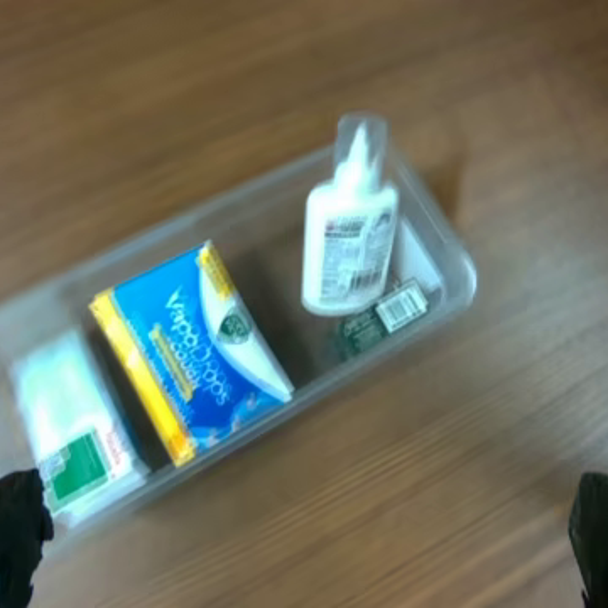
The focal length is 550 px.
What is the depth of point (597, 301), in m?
0.46
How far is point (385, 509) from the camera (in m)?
0.40
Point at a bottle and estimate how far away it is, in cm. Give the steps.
Pixel: (350, 227)
Edge pixels: (306, 211), (395, 217)
Apparent size = sqrt((395 - 306)**2 + (217 - 211)**2) = 89 px
Actual size ~ 5.9 cm
Distance from the camera = focal length * actual size / apparent size = 550 * 5.9 / 89 = 36.5 cm
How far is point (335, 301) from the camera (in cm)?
39.1
